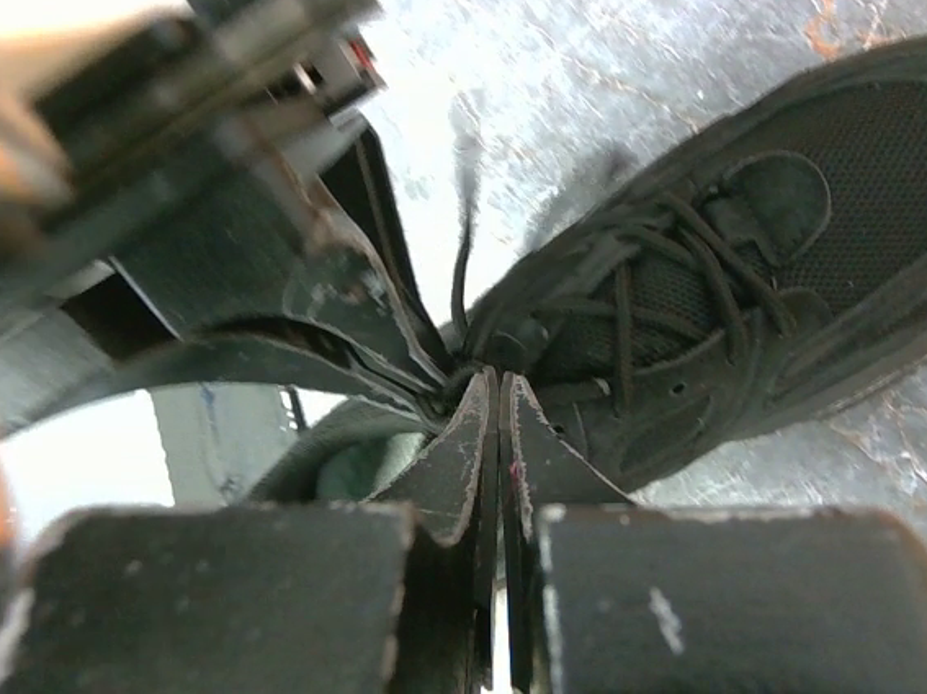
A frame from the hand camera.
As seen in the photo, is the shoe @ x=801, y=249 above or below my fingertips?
above
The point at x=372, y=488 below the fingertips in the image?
yes
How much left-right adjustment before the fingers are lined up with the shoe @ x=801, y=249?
right: 7.4 centimeters
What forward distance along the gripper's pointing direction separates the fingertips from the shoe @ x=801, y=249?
3.1 centimeters
